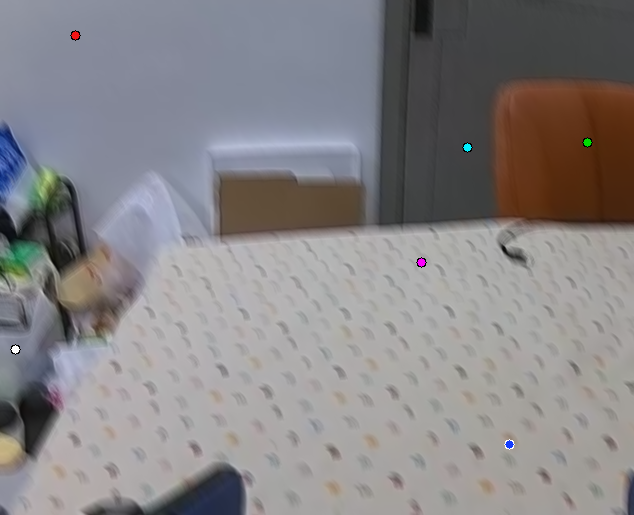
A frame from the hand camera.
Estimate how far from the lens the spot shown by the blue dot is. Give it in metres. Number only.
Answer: 0.36
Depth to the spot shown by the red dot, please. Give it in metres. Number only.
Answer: 1.72
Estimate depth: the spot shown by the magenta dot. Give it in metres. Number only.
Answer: 0.61
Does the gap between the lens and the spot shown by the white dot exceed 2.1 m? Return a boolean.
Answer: False
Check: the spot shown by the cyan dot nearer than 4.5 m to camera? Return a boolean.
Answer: True
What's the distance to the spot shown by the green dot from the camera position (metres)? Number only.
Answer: 0.84
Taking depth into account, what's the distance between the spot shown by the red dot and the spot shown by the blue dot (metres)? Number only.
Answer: 1.83
